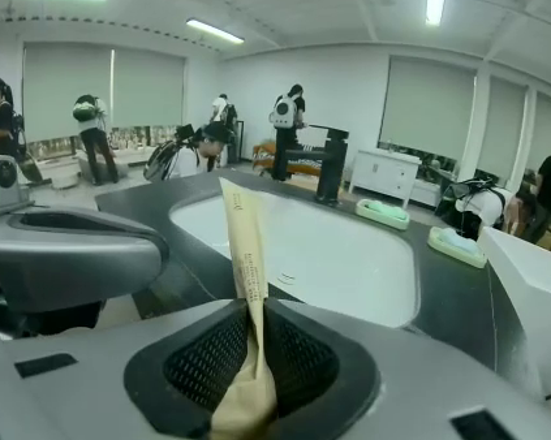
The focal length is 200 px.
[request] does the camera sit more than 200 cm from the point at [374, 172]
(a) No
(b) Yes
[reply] (b)
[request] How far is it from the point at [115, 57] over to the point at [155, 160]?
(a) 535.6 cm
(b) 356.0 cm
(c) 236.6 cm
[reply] (b)
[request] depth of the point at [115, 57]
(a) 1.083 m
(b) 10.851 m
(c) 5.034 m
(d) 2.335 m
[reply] (d)
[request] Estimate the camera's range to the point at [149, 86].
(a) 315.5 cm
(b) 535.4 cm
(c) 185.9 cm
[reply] (a)
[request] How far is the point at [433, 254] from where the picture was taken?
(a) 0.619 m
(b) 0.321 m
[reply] (b)
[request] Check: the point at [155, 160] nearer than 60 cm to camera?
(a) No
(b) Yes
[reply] (a)
